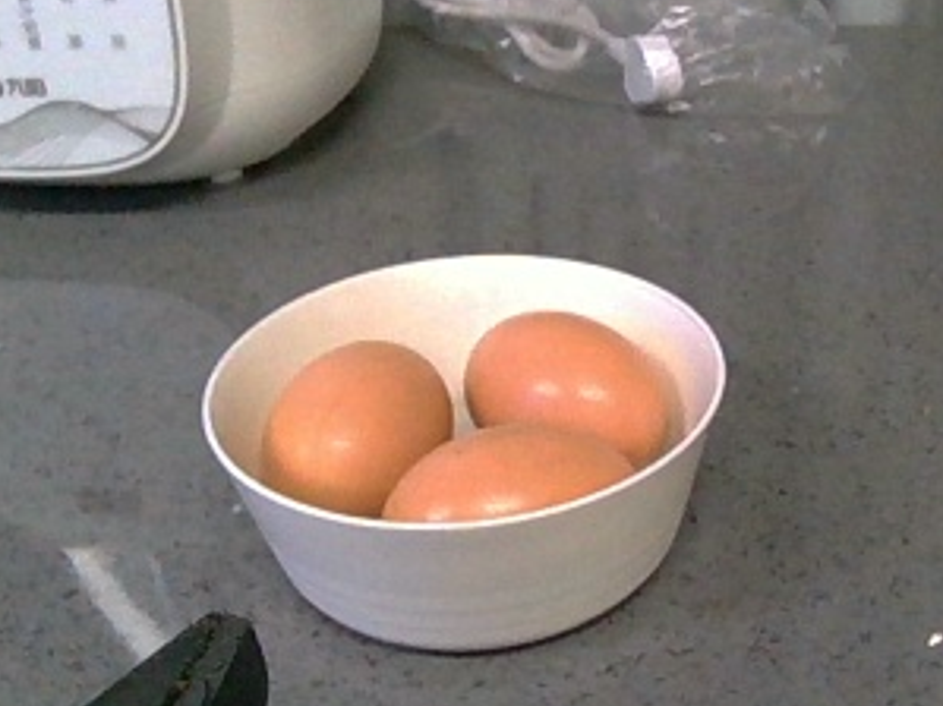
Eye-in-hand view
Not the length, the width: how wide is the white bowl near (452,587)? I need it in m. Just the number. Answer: 0.102
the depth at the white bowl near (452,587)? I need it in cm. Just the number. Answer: 24.8
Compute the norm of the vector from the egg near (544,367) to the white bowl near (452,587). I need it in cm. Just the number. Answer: 6.8
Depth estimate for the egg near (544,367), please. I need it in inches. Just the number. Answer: 11.7
